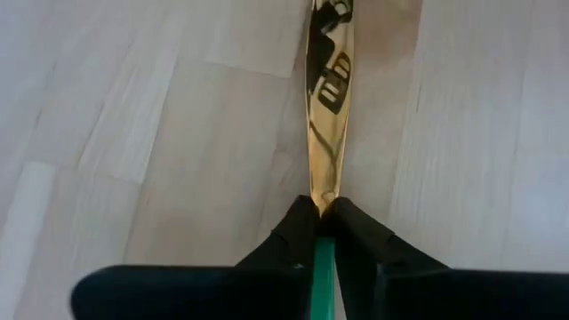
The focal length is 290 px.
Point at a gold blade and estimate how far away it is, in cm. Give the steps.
Position in the image: (331, 29)
Edge pixels: (306, 106), (348, 108)
Span in the image = √((348 − 306)² + (108 − 106)²) = 42 px
Actual span ≈ 1.3 cm
Distance = focal length × actual span / span in the image = 290 × 1.3 / 42 = 9.0 cm
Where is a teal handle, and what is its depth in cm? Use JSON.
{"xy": [323, 280], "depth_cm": 8.5}
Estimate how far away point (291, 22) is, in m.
0.097
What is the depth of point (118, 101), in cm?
9.5
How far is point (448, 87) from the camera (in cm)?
10.0
